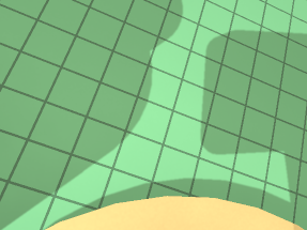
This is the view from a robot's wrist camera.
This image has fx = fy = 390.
<question>Of the two, the spot at pixel 146,212 and the spot at pixel 242,86, which is closest to the camera?
(A) the spot at pixel 242,86
(B) the spot at pixel 146,212</question>
<answer>(B)</answer>
<question>What's the distance between the spot at pixel 146,212 and the spot at pixel 215,83?
(A) 20.3 cm
(B) 5.9 cm
(C) 3.2 cm
(D) 10.9 cm</question>
<answer>(B)</answer>
<question>The spot at pixel 215,83 is less than 24 cm from camera, true?
(A) No
(B) Yes</question>
<answer>(B)</answer>
<question>How far from the camera would you say the spot at pixel 100,76 is?
(A) 12.4 cm
(B) 28.8 cm
(C) 18.9 cm</question>
<answer>(A)</answer>
